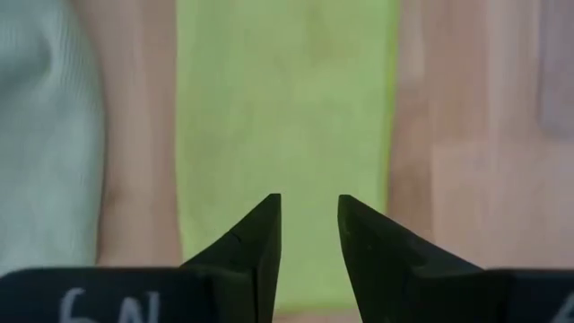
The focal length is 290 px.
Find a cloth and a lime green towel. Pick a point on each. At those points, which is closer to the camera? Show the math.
Cloth: at (50, 99), depth ≈ 17.4 cm
Lime green towel: at (285, 61), depth ≈ 19.4 cm
Depths: 17.4 < 19.4
Answer: cloth
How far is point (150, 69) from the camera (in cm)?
19.1
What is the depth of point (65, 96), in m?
0.174
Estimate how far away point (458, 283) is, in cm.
4.4
